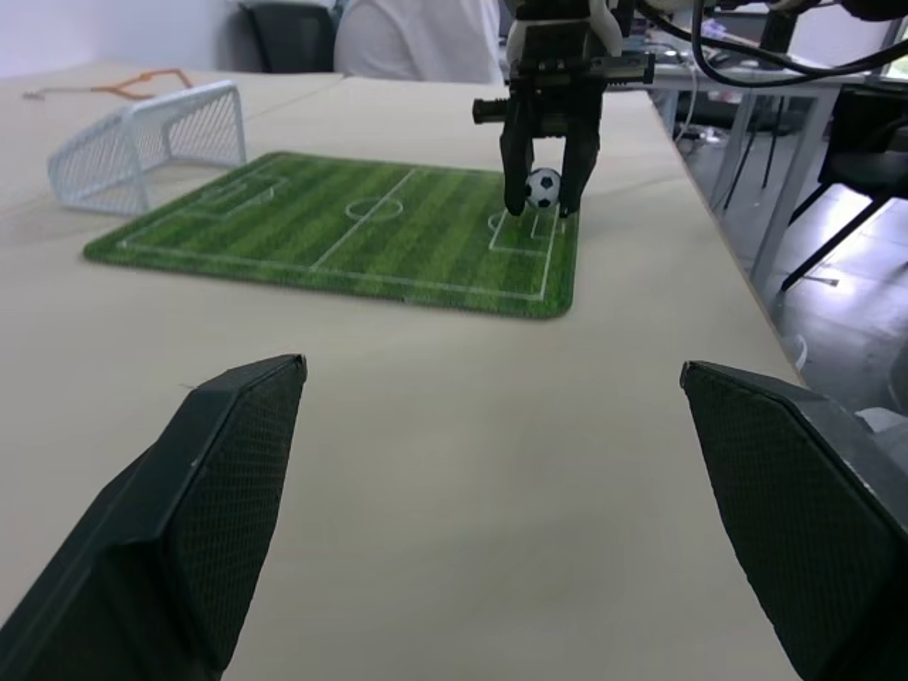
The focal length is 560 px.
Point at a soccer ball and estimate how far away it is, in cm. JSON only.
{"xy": [544, 183], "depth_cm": 32.1}
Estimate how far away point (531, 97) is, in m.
0.30
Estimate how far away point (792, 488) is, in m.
0.07
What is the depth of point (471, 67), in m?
1.11
